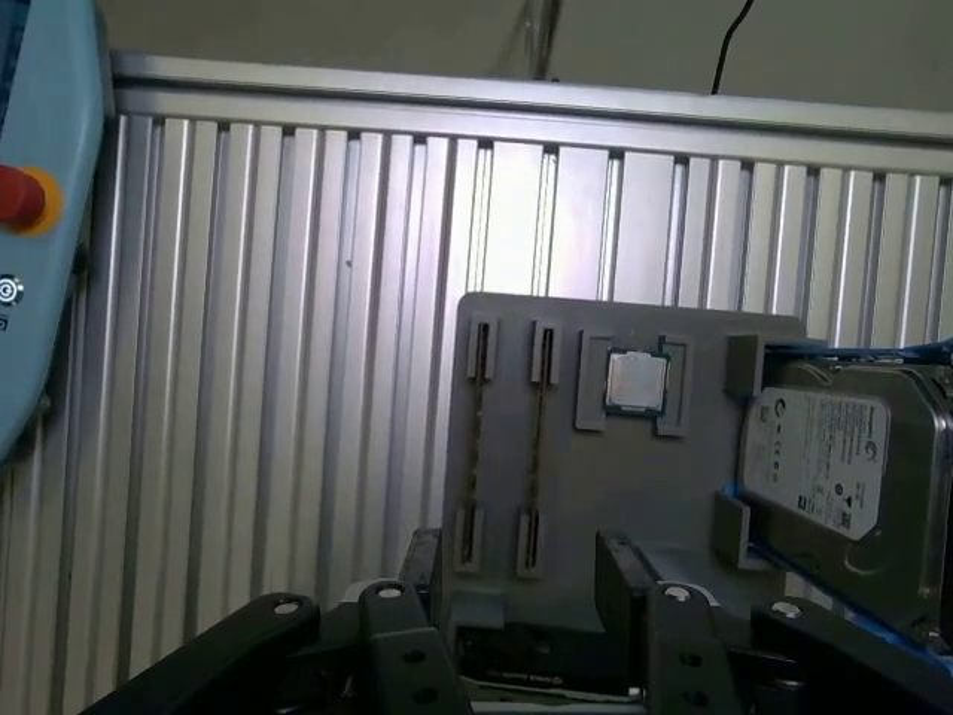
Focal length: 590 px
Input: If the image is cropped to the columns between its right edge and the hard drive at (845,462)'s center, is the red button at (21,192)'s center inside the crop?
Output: No
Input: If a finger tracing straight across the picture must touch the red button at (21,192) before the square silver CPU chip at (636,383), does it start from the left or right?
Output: Left
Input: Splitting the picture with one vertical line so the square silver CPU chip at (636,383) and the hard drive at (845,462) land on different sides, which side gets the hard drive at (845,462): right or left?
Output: Right
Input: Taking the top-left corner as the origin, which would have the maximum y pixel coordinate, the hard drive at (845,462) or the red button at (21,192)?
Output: The hard drive
